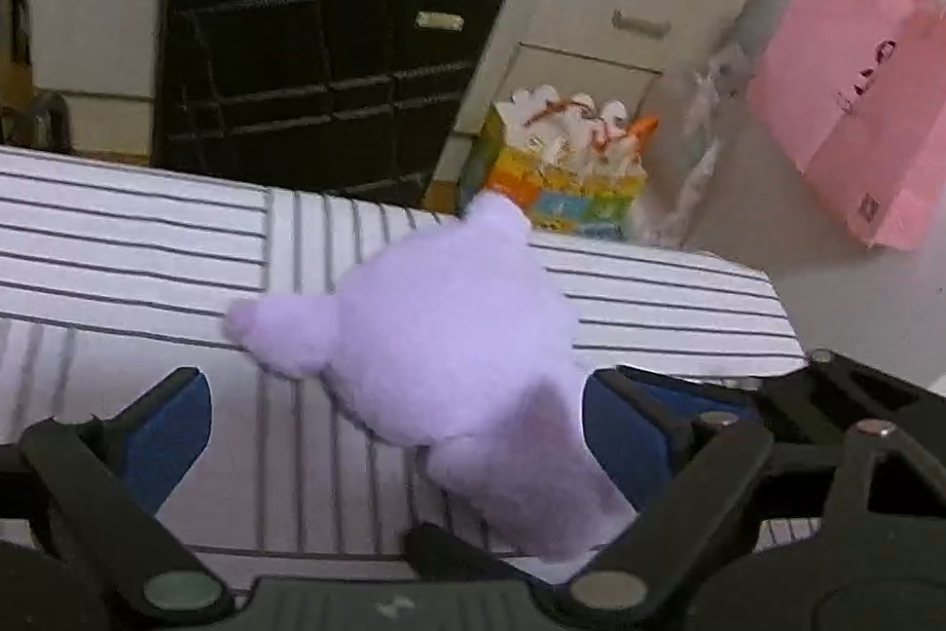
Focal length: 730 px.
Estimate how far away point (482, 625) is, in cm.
5.3
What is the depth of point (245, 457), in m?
0.18
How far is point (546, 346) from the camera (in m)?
0.19
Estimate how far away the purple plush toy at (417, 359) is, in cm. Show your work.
True span ≈ 7.9 cm
Opposite edges: (373, 258), (493, 530)
Span in pixels = √((493 - 373)² + (530 - 258)²) = 297 px
Distance = focal length × true span / span in pixels = 730 × 7.9 / 297 = 19.4 cm
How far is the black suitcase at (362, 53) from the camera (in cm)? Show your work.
True span ≈ 33.6 cm
Opposite edges: (158, 43), (477, 60)
Span in pixels = √((477 - 158)² + (60 - 43)²) = 319 px
Distance = focal length × true span / span in pixels = 730 × 33.6 / 319 = 76.9 cm
